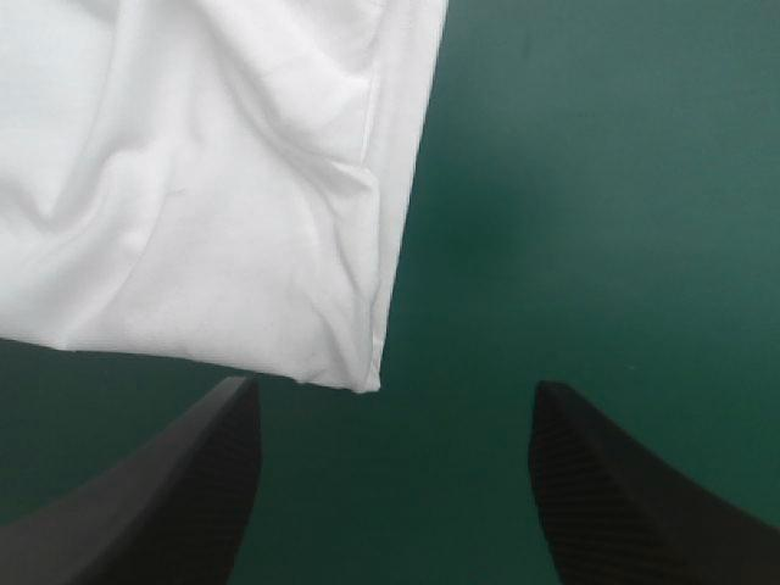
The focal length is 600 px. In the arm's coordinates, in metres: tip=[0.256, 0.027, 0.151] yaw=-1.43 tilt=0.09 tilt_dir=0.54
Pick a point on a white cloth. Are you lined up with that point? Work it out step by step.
White cloth: at (207, 155)
Going straight down, the gripper lands at: (401, 297)
Error right in the picture: about -0.058 m
Error up in the picture: about 0.046 m
Picture right, in the arm's axes = (cos(yaw), sin(yaw)) = (cos(-1.43), sin(-1.43)) = (0.140, -0.990)
Picture up, in the arm's axes = (-sin(yaw), cos(yaw)) = (0.990, 0.140)
Move = error right * picture right + error up * picture up = -0.058 * (0.140, -0.990) + 0.046 * (0.990, 0.140) = (0.037, 0.064) m
New position = tip + move = (0.256, 0.027) + (0.037, 0.064) = (0.293, 0.091) m
Distance to move = sqrt(0.037^2 + 0.064^2) = 0.074 m
Lined up (within 0.02 m)? 0.074 >= 0.02, so no
